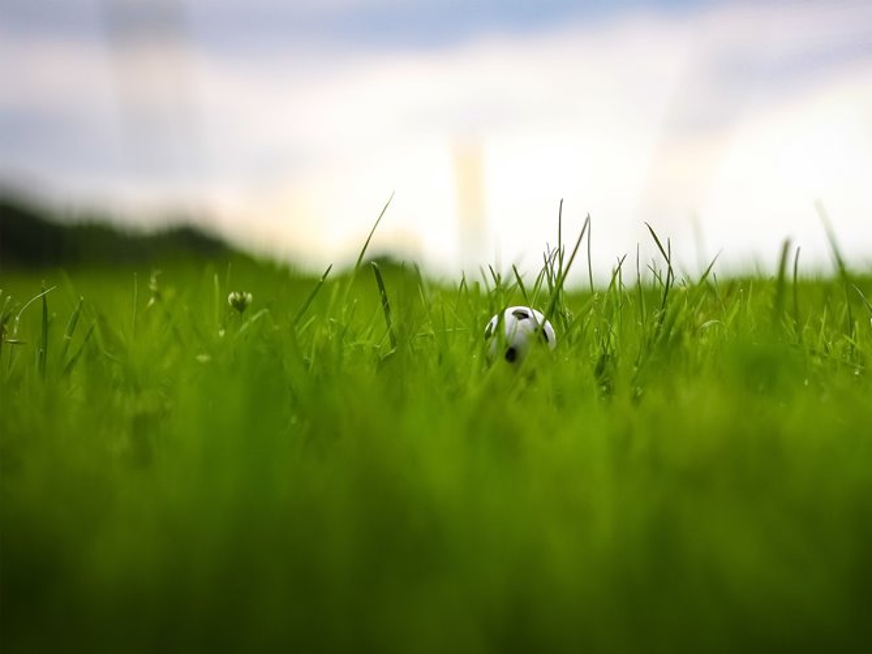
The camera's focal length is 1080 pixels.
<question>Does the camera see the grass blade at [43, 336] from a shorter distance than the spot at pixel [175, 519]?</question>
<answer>nope</answer>
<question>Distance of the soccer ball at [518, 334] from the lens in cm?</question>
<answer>60.6</answer>
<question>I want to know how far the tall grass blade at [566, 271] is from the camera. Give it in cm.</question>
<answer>66.5</answer>
